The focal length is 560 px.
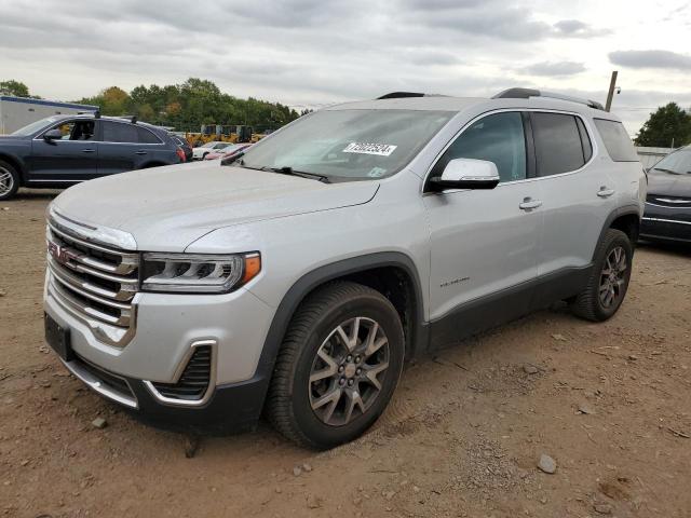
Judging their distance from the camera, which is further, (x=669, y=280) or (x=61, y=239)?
(x=669, y=280)

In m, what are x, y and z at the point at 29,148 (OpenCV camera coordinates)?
(-5.61, -1.97, 10.02)

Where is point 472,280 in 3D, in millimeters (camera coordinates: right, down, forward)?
(734, 122, 3264)

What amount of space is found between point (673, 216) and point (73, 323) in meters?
7.88

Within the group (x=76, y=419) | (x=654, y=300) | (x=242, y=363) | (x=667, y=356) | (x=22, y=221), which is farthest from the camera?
(x=22, y=221)

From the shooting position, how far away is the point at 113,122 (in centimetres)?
1093

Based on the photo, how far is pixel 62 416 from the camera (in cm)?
295

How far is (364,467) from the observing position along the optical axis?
263 cm

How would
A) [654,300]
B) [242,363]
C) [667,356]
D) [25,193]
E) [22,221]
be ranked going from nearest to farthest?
[242,363] < [667,356] < [654,300] < [22,221] < [25,193]

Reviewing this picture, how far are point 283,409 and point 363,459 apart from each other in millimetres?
513

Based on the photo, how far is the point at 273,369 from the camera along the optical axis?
245 centimetres

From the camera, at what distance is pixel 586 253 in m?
4.30

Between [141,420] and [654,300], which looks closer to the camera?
[141,420]

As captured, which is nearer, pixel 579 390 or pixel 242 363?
pixel 242 363

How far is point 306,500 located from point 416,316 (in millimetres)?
1081

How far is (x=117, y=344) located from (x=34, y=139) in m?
9.43

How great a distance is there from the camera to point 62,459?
2611 millimetres

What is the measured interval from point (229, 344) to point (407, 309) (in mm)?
1098

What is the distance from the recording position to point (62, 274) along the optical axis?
8.65 feet

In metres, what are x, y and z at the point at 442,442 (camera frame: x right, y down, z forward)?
(0.49, 0.94, 2.88)

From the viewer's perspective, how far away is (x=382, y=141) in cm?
329

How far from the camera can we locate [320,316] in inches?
98.0

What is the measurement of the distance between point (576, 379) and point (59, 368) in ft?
10.7
